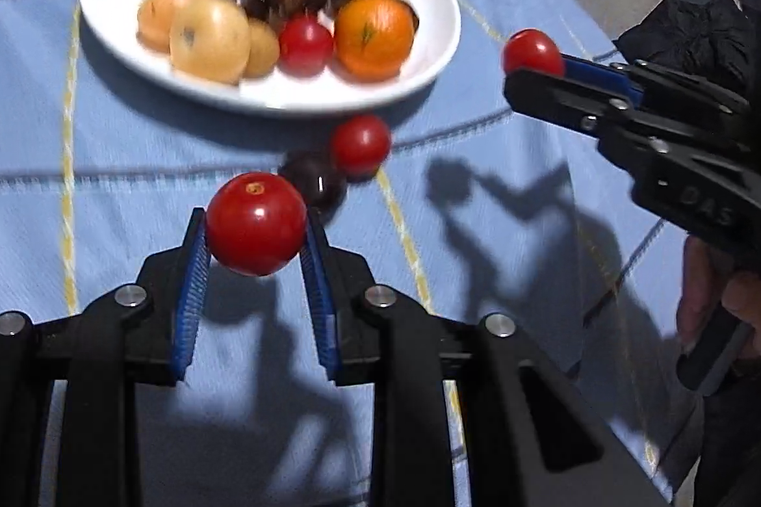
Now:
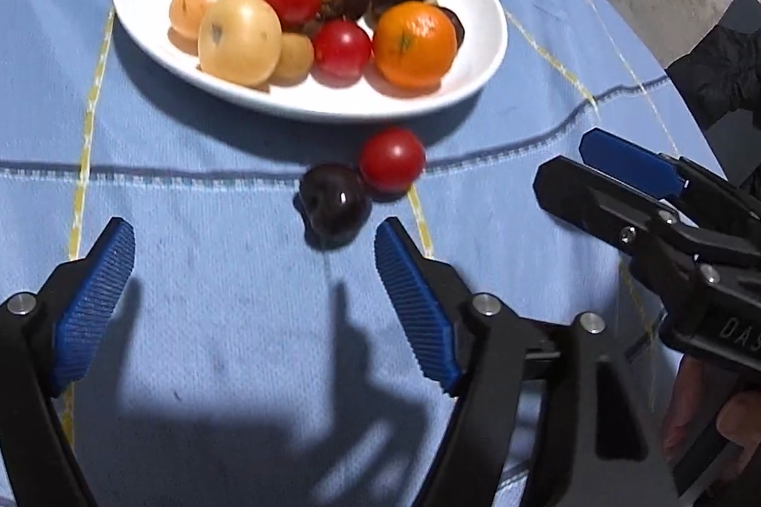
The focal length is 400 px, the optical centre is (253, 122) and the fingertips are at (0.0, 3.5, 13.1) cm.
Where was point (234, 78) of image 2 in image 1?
[207, 77]
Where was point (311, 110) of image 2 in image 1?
[284, 106]
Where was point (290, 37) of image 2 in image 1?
[258, 35]
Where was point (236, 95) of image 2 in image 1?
[211, 97]
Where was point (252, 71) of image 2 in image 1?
[224, 70]
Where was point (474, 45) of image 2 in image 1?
[430, 31]
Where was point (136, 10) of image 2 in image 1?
[103, 14]
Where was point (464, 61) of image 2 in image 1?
[421, 47]
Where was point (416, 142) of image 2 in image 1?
[382, 127]
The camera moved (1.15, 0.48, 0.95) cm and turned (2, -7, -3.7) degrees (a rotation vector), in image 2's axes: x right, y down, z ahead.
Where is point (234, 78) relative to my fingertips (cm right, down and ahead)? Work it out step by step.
In image 1: (207, 77)
Lens distortion: small
With the camera's turn undone = (207, 77) rotated by (-2, 7, 3.7) degrees = (259, 90)
Shift in x = 259 - 234 = 25 px
Pixels from centre = 259 - 253 = 6 px
Depth = (focal length · move right - pixels from centre · move ahead) / shift = (400 · 1.15 - 6 · 0.95) / 25 = (460 - 5.7) / 25 = 454.3 / 25 = 18.2 cm
Right of the camera = (x - centre x) · depth / focal length = (234 - 253) · 18.2 / 400 = -0.9 cm
Down from the camera = (y - centre y) · depth / focal length = (78 - 122) · 18.2 / 400 = -2.0 cm
Offset = (right, down, depth) - fingertips = (-0.9, -2.0, 18.2) - (0.0, 3.5, 13.1) = (-0.9, -5.5, 5.1) cm
Would the fingertips close on that exact spot? no
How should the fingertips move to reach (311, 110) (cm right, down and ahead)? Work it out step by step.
In image 1: (284, 106)
Lens distortion: small
With the camera's turn undone = (284, 106) rotated by (-2, 7, 3.7) degrees = (334, 123)
Shift in x = 334 - 311 = 23 px
Pixels from centre = 334 - 253 = 81 px
Depth = (focal length · move right - pixels from centre · move ahead) / shift = (400 · 1.15 - 81 · 0.95) / 23 = (460 - 76.95) / 23 = 383.05 / 23 = 16.7 cm
Right of the camera = (x - centre x) · depth / focal length = (311 - 253) · 16.7 / 400 = 2.4 cm
Down from the camera = (y - centre y) · depth / focal length = (110 - 122) · 16.7 / 400 = -0.5 cm
Offset = (right, down, depth) - fingertips = (2.4, -0.5, 16.7) - (0.0, 3.5, 13.1) = (2.4, -4.0, 3.6) cm
Would the fingertips close on that exact spot? no
